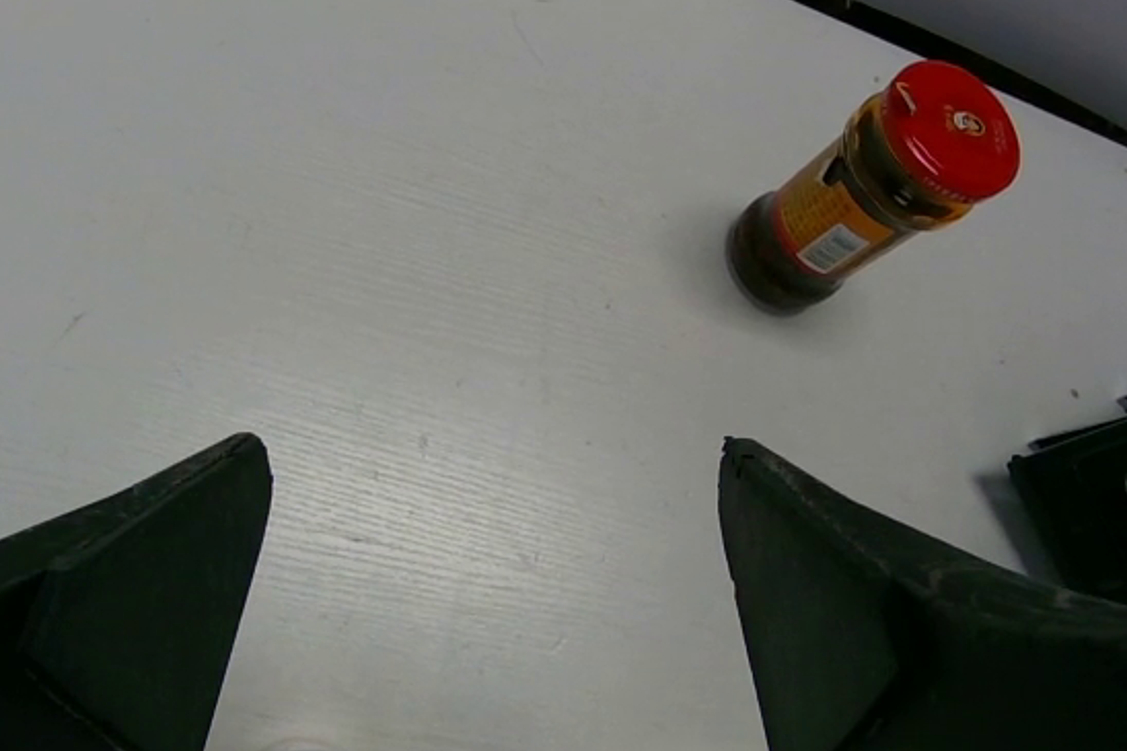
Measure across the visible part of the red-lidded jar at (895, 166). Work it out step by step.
True size ≈ 14.3 cm
Endpoints: (735, 274), (995, 101)
Size in the image = √((995 - 735)² + (274 - 101)²) = 312 px
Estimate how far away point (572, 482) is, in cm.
37.7
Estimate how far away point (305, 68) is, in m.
0.405
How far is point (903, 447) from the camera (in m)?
0.441
